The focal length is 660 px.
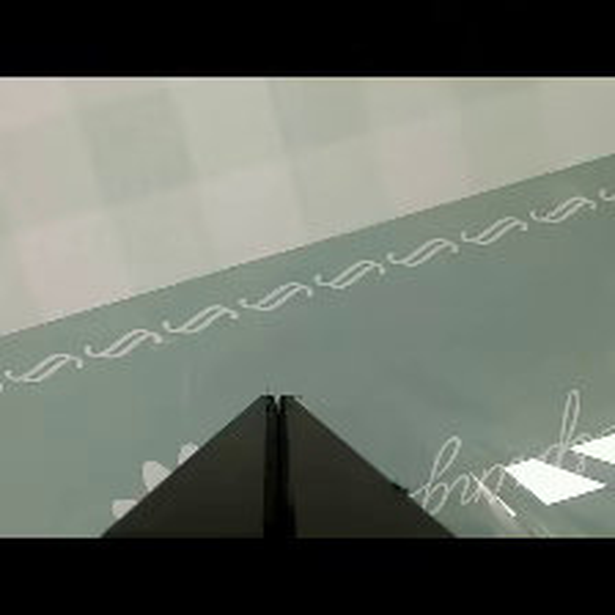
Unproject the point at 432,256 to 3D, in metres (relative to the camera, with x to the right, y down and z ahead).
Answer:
(0.066, -0.028, 0.299)

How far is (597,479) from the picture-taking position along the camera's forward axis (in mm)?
335

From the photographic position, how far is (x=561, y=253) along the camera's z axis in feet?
1.01

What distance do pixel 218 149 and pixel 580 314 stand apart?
0.19 metres

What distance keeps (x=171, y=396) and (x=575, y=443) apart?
0.20 m

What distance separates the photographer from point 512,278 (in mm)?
308

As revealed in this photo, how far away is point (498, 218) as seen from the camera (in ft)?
0.99

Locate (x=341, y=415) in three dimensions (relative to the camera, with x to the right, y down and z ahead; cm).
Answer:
(2.6, 4.5, 30.6)

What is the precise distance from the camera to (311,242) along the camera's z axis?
289 mm

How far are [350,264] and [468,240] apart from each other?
5.6 centimetres

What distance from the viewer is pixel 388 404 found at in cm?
30.9

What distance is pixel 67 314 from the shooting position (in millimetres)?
278

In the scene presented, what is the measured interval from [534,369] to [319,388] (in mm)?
106

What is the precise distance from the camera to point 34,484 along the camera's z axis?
288 millimetres

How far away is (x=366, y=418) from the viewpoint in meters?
0.31

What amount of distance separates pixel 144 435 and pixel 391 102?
18.1 centimetres

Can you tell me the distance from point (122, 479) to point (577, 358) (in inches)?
8.78

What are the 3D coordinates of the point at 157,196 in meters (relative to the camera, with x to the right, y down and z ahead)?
(-0.054, -0.051, 0.275)
